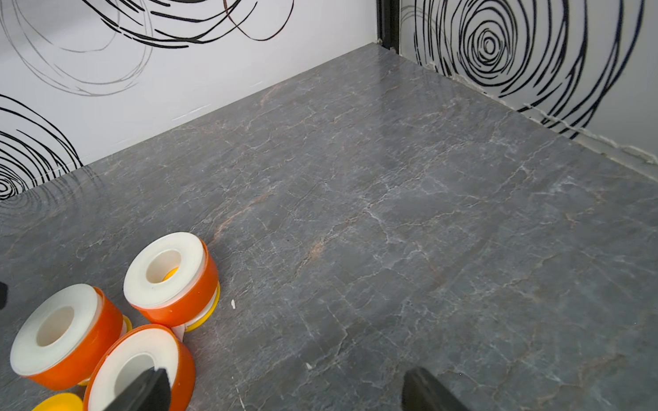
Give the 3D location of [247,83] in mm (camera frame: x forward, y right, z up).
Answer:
(538, -155, 210)

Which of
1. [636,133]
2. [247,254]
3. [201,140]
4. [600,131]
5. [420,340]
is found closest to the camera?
[420,340]

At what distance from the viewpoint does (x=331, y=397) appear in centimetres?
18.9

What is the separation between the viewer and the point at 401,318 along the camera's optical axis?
21.8 cm

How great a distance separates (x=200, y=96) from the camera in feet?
1.687

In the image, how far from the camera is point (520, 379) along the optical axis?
0.610ft

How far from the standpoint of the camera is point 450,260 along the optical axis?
0.244m

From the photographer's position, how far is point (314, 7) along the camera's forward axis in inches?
20.71

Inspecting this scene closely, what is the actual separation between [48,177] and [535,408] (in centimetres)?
71.2

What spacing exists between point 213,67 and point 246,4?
4.24 inches

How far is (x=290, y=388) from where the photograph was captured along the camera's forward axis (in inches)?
7.64

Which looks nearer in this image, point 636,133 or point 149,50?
point 636,133

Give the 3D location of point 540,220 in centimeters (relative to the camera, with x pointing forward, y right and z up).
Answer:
(25.6, 16.0, -1.2)

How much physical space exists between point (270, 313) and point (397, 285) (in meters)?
0.102

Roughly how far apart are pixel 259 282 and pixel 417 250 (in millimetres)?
135

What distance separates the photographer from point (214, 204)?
337 mm

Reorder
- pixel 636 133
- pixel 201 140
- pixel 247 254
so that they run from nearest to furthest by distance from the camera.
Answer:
pixel 247 254, pixel 636 133, pixel 201 140

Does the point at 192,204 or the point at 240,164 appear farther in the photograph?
the point at 240,164

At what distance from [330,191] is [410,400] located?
0.773 feet

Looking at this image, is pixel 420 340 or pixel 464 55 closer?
pixel 420 340

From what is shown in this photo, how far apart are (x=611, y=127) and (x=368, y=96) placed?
252 millimetres

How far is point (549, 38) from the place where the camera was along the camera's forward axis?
1.183 ft

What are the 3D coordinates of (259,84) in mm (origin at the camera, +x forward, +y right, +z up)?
(546, -133, 212)
